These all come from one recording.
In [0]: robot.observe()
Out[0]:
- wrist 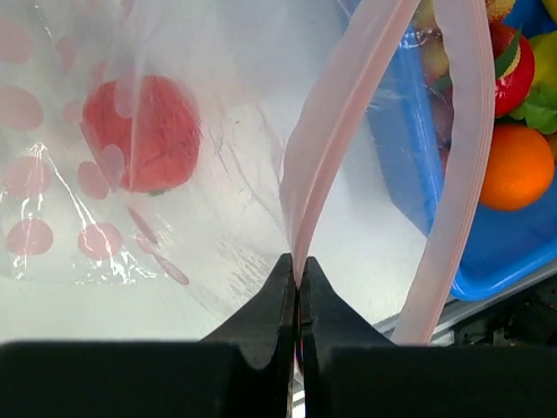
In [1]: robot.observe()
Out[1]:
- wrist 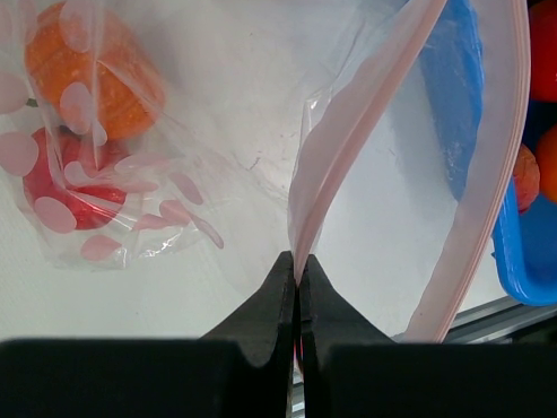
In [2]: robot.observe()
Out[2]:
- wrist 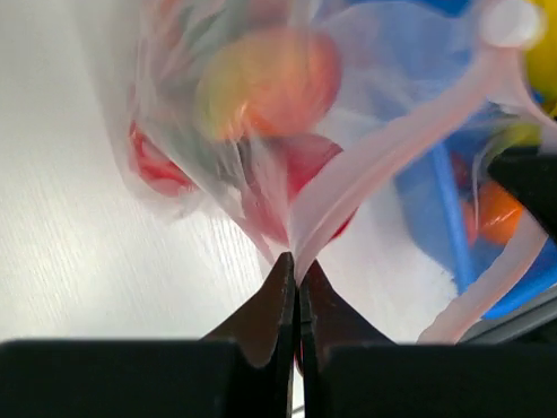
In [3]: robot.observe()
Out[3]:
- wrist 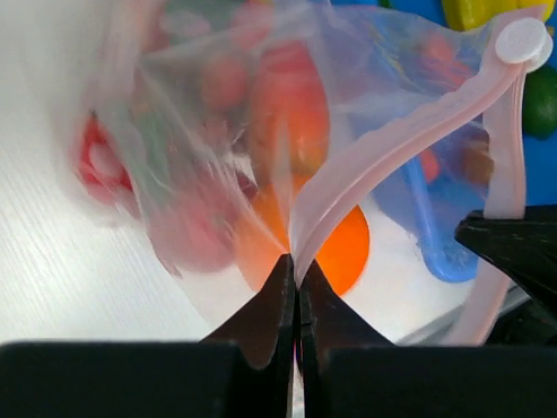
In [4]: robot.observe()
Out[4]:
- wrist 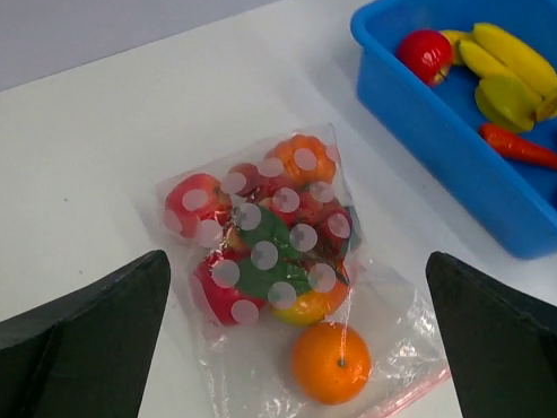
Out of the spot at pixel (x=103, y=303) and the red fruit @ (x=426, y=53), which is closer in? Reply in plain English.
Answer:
The spot at pixel (x=103, y=303).
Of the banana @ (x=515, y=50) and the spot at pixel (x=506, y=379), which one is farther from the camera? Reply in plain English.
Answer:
The farther one is the banana @ (x=515, y=50).
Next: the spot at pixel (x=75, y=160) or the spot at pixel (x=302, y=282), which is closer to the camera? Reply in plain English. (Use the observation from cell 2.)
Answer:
The spot at pixel (x=302, y=282) sits closer.
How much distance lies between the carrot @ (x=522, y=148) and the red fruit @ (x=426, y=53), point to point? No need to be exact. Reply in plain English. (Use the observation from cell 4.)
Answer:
About 0.18 m apart.
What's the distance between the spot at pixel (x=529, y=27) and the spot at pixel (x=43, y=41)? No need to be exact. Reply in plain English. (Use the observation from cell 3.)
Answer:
I'd say 0.33 m.
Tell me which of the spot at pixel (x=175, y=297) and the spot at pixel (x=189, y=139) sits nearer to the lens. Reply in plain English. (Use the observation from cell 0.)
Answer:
The nearer one is the spot at pixel (x=189, y=139).
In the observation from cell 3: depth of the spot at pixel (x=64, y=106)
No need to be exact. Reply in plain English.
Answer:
Roughly 0.35 m from the viewpoint.
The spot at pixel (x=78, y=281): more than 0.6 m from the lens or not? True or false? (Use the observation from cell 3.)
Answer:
False.
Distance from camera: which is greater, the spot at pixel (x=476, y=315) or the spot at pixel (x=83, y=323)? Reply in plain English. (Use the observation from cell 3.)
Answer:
The spot at pixel (x=83, y=323) is more distant.
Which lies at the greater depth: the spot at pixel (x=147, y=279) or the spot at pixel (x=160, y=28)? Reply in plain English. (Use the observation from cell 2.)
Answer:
The spot at pixel (x=147, y=279).
